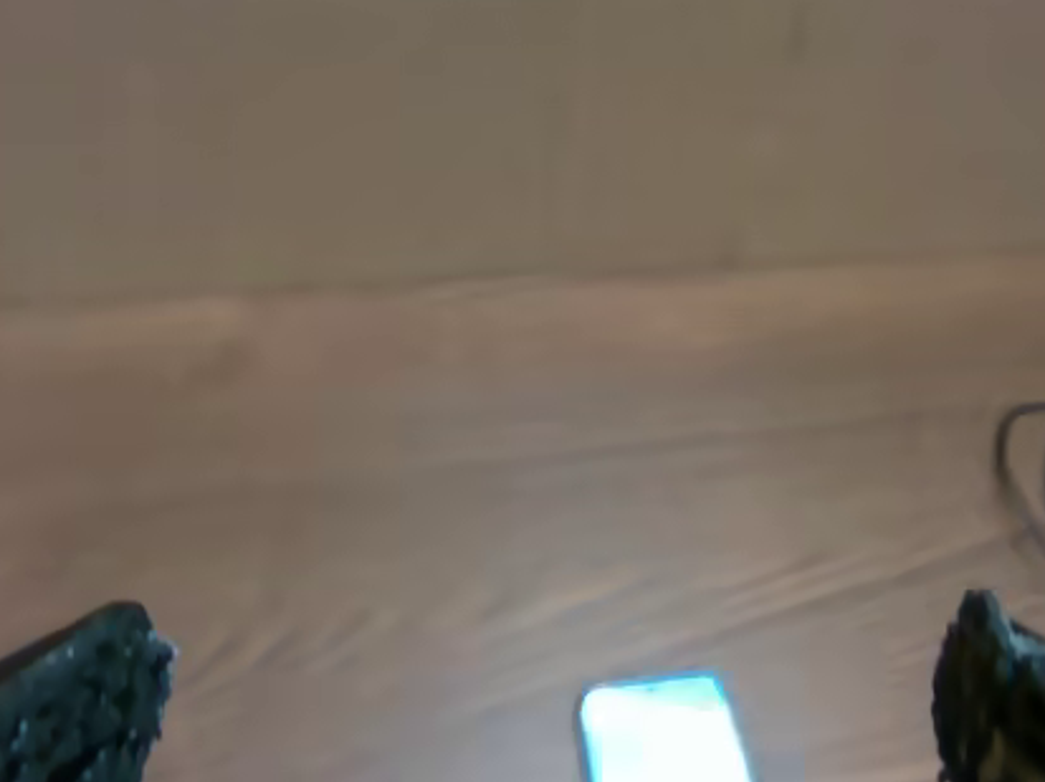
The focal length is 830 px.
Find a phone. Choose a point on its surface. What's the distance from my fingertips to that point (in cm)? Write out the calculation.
Where the fingertips would meet: at (554, 649), depth: about 9.5 cm
Phone: at (666, 760), depth: about 39.7 cm
Ahead = object depth - fingertip depth = 39.7 - 9.5 = 30.2 cm
Right of the fingertips: about 5.1 cm
Down from the fingertips: about 16.1 cm
Straight-line distance = sqrt(ahead^2 + right^2 + down^2) = sqrt(30.2^2 + 5.1^2 + 16.1^2) = 34.6 cm
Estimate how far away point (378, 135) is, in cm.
52.1
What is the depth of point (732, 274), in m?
0.658
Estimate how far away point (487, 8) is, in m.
0.477
